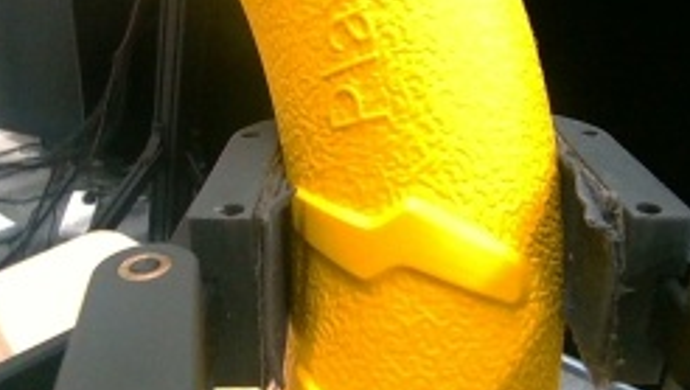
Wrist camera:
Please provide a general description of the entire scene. A curved, textured yellow object with raised lettering and a raised zigzag-shaped band is positioned between two dark gripper jaws. Dark cables and some pale items are visible in the background on the left, while the background on the right is mostly black.
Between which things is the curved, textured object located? Between the two gripper jaws
distance from camera to the surface at (x=54, y=192)? A rough figure will do. 175 centimetres
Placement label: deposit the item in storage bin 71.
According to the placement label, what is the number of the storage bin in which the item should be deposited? Bin 71
Is it more than 20 centimetres from the camera to the yellow tube @ (x=419, y=248)? (Y/N) N
Estimate how far from the lens the surface at (x=604, y=37) is. A rough figure will do. 100 centimetres
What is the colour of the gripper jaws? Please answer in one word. Black
